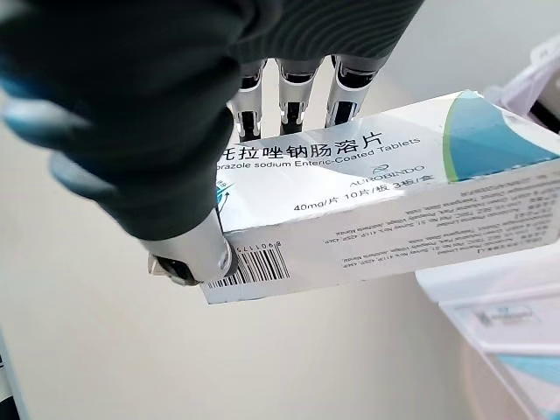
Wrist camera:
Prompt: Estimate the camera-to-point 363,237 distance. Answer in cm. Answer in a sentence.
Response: Looking through the camera, point 363,237 is about 8.5 cm away.

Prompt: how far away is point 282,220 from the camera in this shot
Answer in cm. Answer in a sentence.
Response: The depth of point 282,220 is 8.4 cm.

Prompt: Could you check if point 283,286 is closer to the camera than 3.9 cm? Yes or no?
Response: No

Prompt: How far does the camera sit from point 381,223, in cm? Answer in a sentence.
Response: The camera is separated from point 381,223 by 8.2 cm.

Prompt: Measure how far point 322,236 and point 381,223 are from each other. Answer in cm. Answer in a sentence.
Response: The distance separating point 322,236 and point 381,223 is roughly 1.8 cm.

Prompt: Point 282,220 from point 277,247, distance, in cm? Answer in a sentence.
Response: From point 282,220 to point 277,247 it is 1.0 cm.

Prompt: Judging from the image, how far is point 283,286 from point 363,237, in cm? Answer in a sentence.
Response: The real-world distance between point 283,286 and point 363,237 is approximately 3.4 cm.

